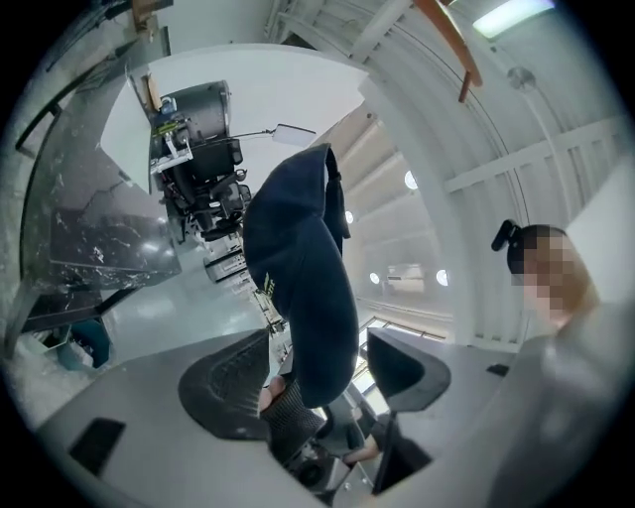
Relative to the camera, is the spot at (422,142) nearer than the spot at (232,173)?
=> yes
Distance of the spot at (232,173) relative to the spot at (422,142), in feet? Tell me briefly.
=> Taking depth into account, the spot at (422,142) and the spot at (232,173) are 7.4 feet apart.
